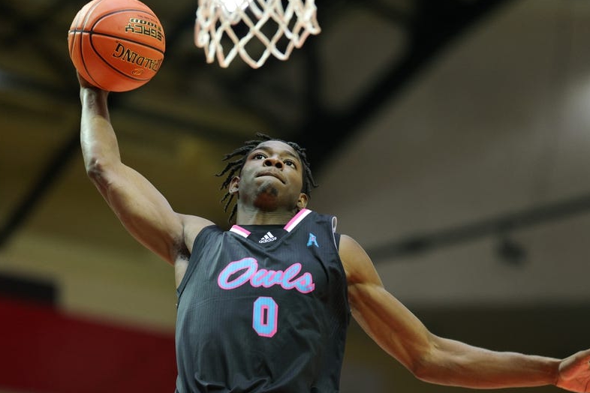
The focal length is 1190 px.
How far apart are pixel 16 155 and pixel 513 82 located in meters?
5.75

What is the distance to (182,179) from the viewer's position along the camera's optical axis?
46.5 feet

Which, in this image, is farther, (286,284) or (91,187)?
(91,187)

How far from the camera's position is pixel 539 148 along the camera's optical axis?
44.4 ft

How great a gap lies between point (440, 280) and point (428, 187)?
1.11 m

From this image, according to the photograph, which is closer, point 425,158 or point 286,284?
point 286,284

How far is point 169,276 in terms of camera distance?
14288 mm

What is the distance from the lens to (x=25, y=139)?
13.0m

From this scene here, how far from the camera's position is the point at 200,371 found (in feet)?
12.4

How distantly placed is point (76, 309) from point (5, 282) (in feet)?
2.76

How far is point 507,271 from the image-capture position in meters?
13.7

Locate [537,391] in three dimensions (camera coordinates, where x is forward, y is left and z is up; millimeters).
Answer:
(16478, -3342, -2688)

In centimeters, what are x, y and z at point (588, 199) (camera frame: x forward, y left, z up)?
(1324, -326, -3)

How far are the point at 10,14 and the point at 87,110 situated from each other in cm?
918

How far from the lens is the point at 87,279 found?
537 inches

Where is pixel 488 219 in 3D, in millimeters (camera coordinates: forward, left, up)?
(13610, -2209, -262)

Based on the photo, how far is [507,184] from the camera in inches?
537

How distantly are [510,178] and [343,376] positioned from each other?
3416 millimetres

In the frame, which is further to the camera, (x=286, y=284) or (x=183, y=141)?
(x=183, y=141)

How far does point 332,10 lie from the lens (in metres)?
14.3

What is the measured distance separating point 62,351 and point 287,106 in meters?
4.11
